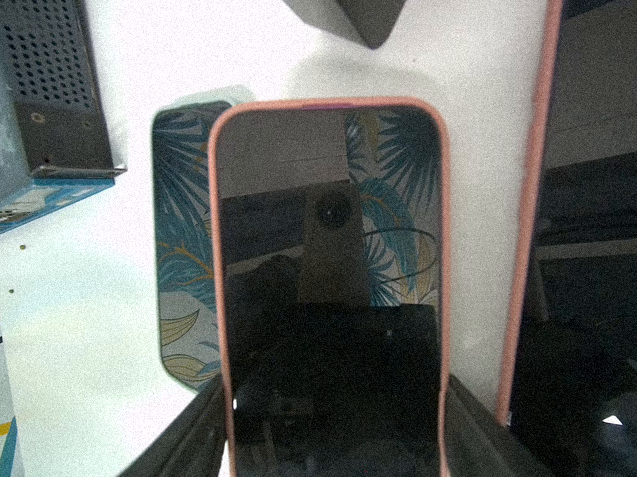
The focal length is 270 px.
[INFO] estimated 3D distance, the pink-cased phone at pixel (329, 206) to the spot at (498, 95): 2.4 in
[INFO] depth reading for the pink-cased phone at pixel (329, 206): 3.3 in
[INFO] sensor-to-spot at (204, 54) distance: 5.6 in
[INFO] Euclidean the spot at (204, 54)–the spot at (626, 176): 7.0 in
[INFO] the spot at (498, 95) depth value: 3.1 in
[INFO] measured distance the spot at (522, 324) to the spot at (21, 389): 22.2 in
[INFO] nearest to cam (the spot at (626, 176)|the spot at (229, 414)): the spot at (626, 176)
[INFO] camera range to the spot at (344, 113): 3.2 in
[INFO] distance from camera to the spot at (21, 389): 14.9 in
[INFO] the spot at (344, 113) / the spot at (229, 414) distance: 3.8 in
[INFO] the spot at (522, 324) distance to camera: 3.1 in
